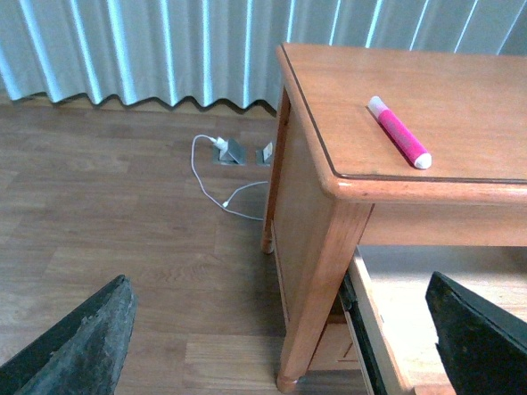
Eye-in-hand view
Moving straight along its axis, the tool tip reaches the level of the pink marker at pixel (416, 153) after 24.9 cm.
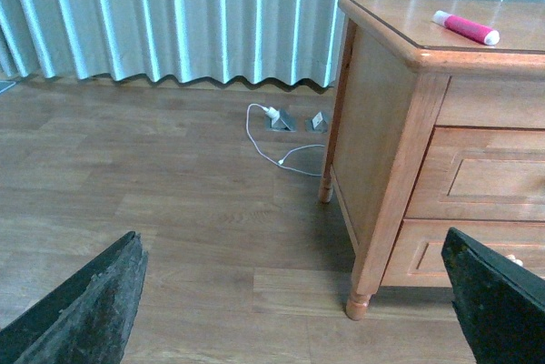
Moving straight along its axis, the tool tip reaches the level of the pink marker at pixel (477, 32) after 36.9 cm.
